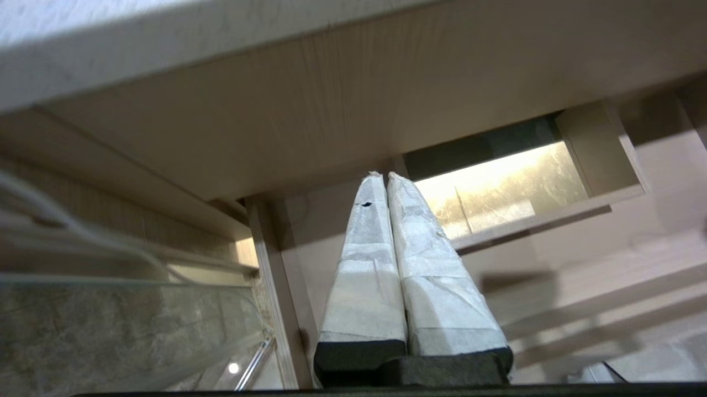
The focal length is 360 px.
Estimate how far from the lens pixel (112, 43) is. [cm]
Roughly 16.8 cm from the viewpoint.
Estimate, in the real 3D scene, the distance from pixel (112, 43) to pixel (596, 175). [cm]
I get 81.1 cm.
Between pixel (590, 355) and pixel (162, 134), what's the distance? [cm]
~58.4 cm
i need the depth for pixel (385, 51)
[cm]
Depth: 26.8 cm.
Is pixel (162, 134) or pixel (596, 175) the nearer one?
The nearer one is pixel (162, 134).
Tell me which of pixel (141, 32) and pixel (580, 333) sits nearer to the lens.
Pretty sure it's pixel (141, 32).
What's the distance to pixel (590, 355) from the camera position? [cm]
Around 49.3 cm.
